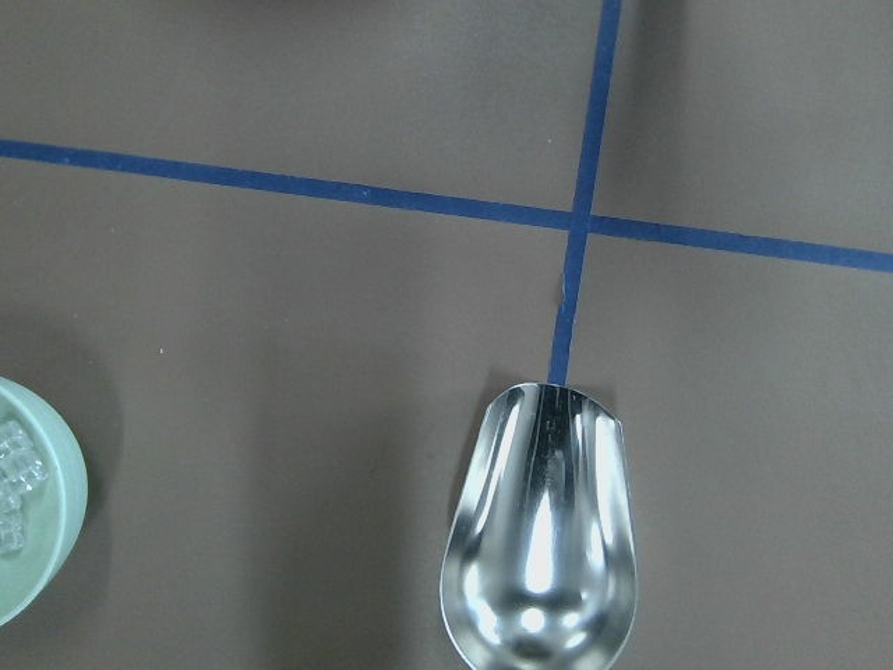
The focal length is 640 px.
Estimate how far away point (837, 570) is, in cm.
34.9
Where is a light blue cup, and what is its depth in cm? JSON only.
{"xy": [48, 429], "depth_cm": 32.9}
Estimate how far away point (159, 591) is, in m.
0.36
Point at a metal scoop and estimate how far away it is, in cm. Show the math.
Position in the image: (537, 575)
Edge pixels: (452, 526), (631, 526)
Span in pixels = 631 − 452 = 179 px
Physical span ≈ 9.3 cm
Depth = focal length × physical span ÷ span in pixels = 640 × 9.3 ÷ 179 = 33.3 cm
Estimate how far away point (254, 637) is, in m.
0.36
